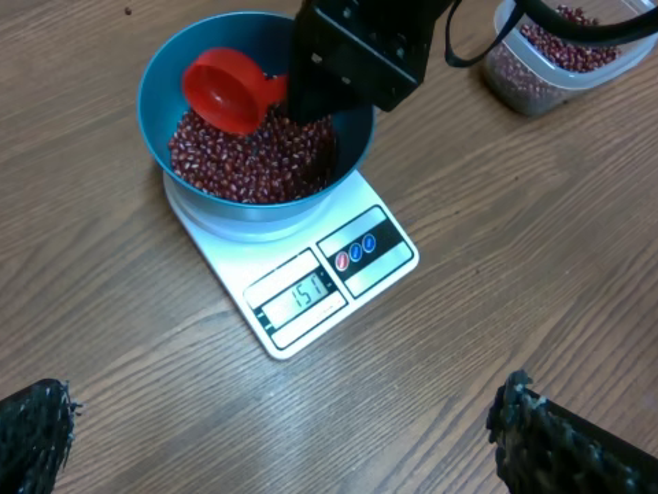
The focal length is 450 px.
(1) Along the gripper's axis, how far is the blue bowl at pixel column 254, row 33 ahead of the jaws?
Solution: About 0.317 m
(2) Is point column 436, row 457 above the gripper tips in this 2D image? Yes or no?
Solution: No
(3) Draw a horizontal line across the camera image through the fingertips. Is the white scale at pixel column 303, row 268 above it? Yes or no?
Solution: Yes
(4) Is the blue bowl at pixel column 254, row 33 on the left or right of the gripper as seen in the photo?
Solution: Left
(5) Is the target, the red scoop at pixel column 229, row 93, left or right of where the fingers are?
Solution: Left
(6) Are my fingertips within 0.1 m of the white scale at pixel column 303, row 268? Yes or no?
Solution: No
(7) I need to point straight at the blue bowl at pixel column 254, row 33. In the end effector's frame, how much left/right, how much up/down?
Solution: Left 0.027 m / up 0.070 m
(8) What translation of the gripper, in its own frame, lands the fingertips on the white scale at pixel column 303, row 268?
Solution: Right 0.013 m / down 0.098 m / forward 0.242 m
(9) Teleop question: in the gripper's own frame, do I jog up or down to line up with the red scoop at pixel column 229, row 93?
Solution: Up
